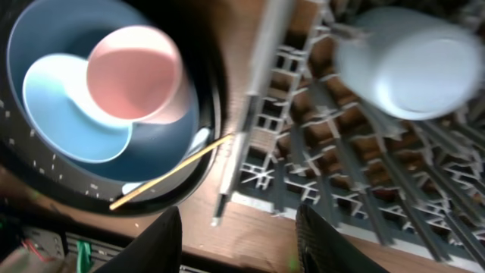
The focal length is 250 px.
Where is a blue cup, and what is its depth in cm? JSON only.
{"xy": [410, 61], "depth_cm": 13.9}
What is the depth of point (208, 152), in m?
0.298
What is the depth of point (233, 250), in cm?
39.6
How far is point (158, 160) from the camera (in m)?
0.293
